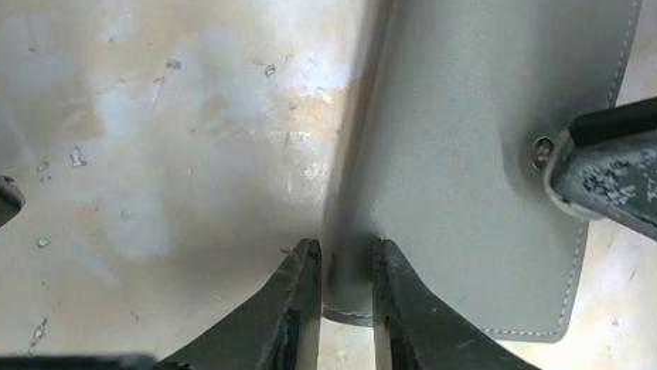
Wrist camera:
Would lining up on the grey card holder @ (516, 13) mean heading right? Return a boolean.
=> true
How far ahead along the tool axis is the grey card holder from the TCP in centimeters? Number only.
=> 5.2
